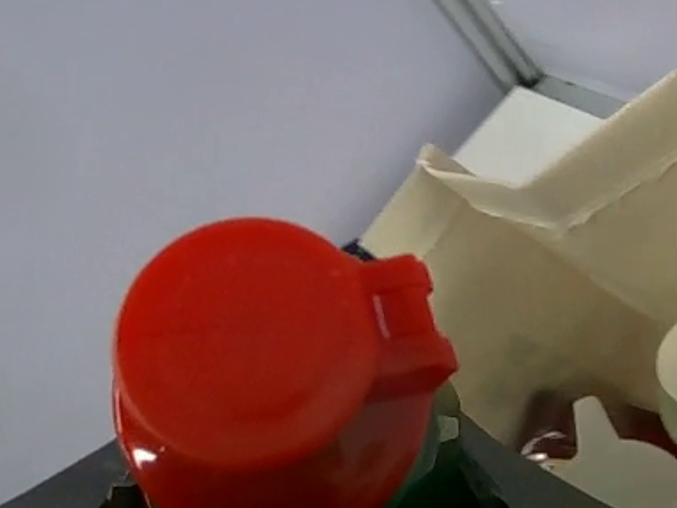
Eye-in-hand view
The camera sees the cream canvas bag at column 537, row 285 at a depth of 34.5 centimeters.
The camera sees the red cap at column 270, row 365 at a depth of 7.1 centimeters.
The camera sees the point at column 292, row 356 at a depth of 7.2 centimeters.
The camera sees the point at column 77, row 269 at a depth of 63.0 centimeters.
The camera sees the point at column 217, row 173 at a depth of 64.8 centimeters.
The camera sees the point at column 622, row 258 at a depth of 28.1 centimeters.
